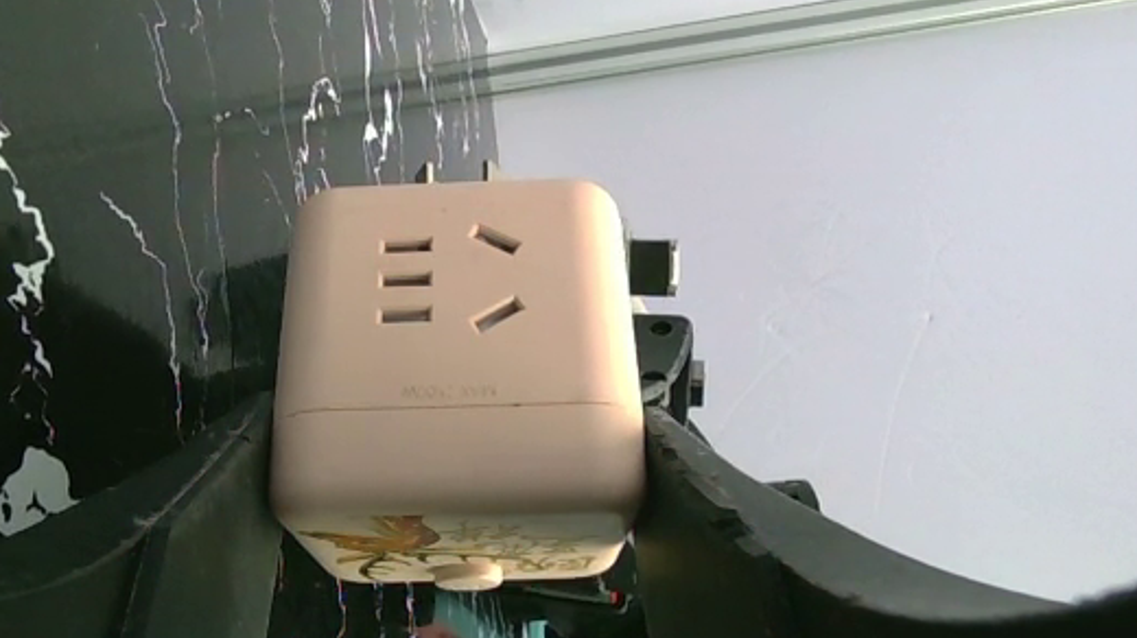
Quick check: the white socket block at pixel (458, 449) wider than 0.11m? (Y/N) N
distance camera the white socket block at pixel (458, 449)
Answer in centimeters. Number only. 12.1
